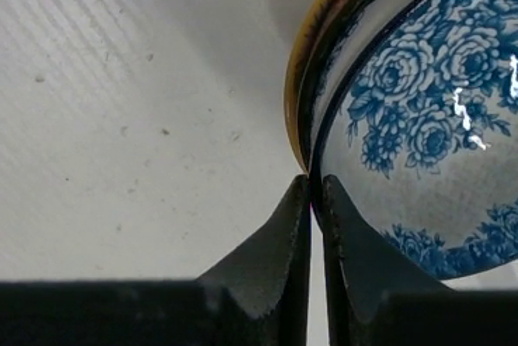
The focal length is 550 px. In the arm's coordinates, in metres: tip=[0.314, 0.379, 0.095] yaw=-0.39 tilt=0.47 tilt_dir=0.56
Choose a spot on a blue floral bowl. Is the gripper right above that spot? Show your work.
Blue floral bowl: at (501, 113)
Where the gripper would land: (261, 57)
Error right in the picture ≈ 0.073 m
Error up in the picture ≈ -0.007 m
Picture right, in the arm's axes = (cos(yaw), sin(yaw)) = (cos(-0.39), sin(-0.39)) = (0.925, -0.380)
Picture up, in the arm's axes = (-sin(yaw), cos(yaw)) = (0.380, 0.925)
Move = error right · picture right + error up · picture up = 0.073 · (0.925, -0.380) + (-0.007) · (0.380, 0.925) = (0.065, -0.034) m
Goal = tip + move = (0.314, 0.379) + (0.065, -0.034) = (0.379, 0.345) m
Distance to move = √(0.065² + (-0.034)²) = 0.073 m
Lined up (within 0.02 m)? 0.073 ≥ 0.02, so no
